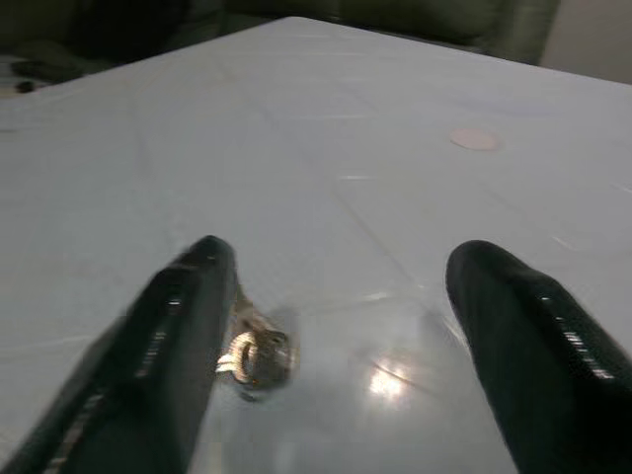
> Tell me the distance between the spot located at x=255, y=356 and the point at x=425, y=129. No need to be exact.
Straight line: 30 cm.
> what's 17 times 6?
it's 102
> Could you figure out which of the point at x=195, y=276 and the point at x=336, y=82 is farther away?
The point at x=336, y=82, by depth.
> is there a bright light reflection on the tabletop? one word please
yes
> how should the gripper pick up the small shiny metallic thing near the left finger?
open the fingers, line them up on either side of it, and close gently so it doesn't slip on the smooth surface.
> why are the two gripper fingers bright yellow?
they aren't yellow, they're dark, nearly black.
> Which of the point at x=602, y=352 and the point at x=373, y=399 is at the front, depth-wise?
The point at x=602, y=352, I think.
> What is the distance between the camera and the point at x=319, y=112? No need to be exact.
40 cm, roughly.
